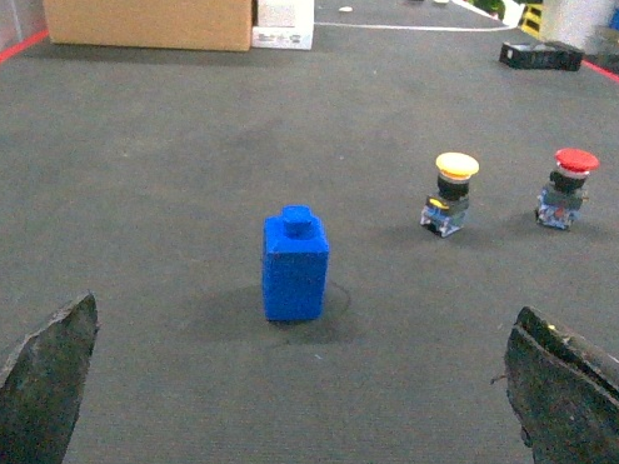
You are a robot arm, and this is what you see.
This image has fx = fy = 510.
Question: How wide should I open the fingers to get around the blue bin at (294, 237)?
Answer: Side to side, the width of the blue bin at (294, 237) is about 48 mm.

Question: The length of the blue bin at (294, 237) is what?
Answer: The longest visible dimension of the blue bin at (294, 237) is 92 mm.

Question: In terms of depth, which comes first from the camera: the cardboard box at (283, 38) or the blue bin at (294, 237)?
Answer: Comparing how far the cardboard box at (283, 38) and the blue bin at (294, 237) are from the camera, the nearer is the blue bin.

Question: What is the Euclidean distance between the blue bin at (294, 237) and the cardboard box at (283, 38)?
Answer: From the blue bin at (294, 237) to the cardboard box at (283, 38) it is 892 mm.

